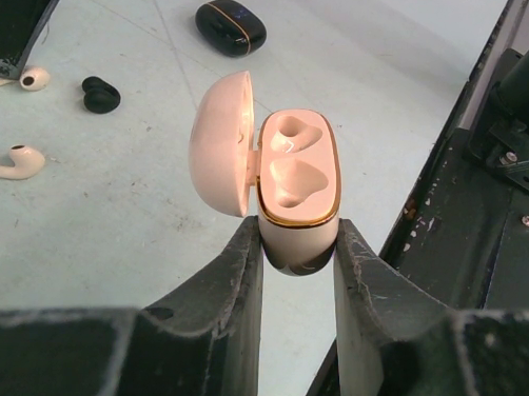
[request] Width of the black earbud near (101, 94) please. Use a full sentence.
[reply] The black earbud near (101, 94) has a width of 2.0 centimetres.
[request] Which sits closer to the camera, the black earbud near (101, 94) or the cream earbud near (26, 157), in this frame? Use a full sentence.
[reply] Measured from the camera, the closer of the black earbud near (101, 94) and the cream earbud near (26, 157) is the cream earbud.
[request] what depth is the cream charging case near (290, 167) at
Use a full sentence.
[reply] From the viewpoint of this photo, the cream charging case near (290, 167) is 12.7 centimetres away.
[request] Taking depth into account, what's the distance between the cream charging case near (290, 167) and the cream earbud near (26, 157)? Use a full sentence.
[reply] distance from the cream charging case near (290, 167) to the cream earbud near (26, 157) is roughly 18.4 centimetres
